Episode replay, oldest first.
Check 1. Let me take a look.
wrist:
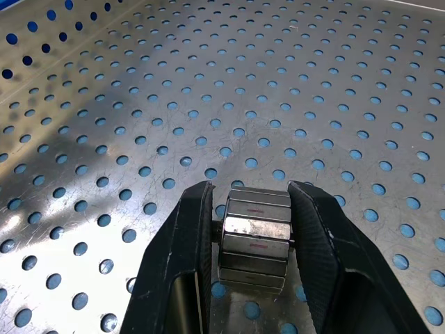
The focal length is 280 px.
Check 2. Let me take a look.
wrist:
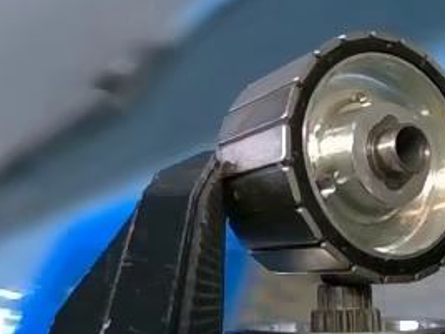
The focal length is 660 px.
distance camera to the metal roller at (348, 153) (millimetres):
94
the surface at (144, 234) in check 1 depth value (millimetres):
122
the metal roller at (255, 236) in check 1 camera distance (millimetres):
86
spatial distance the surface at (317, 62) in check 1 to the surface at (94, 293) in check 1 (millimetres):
181
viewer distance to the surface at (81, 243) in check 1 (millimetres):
120
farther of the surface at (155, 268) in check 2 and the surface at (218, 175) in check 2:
surface at (218, 175) in check 2
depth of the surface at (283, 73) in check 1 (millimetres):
175
